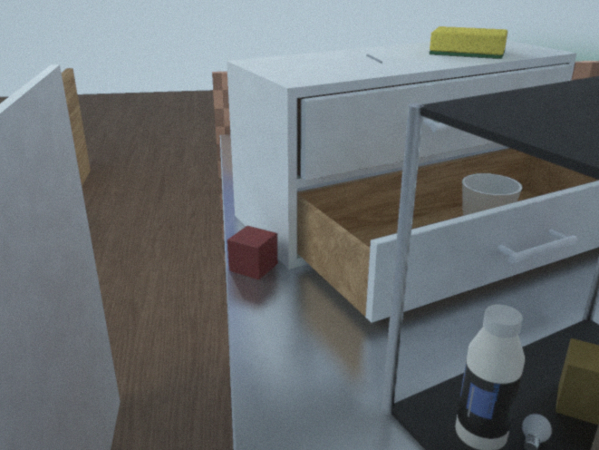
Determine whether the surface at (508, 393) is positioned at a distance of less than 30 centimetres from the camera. no
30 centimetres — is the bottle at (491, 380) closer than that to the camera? no
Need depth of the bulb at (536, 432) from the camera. 51.9 centimetres
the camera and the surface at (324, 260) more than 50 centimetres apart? yes
